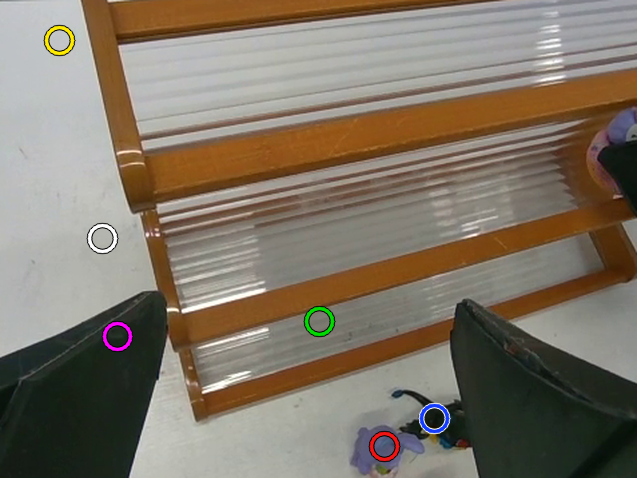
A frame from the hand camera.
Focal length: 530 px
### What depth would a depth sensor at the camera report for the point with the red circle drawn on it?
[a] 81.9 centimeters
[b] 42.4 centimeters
[b]

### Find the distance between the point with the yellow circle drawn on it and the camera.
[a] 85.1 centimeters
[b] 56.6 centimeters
[b]

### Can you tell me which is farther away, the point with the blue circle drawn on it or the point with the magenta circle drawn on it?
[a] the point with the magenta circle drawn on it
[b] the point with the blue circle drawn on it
[b]

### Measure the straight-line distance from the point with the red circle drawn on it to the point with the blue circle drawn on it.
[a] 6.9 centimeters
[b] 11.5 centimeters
[a]

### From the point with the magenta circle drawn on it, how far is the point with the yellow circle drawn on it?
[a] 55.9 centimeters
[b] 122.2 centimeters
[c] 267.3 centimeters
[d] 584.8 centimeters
[a]

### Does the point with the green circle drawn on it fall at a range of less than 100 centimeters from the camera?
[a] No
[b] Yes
[b]

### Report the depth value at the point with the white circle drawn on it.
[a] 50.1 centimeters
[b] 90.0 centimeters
[a]

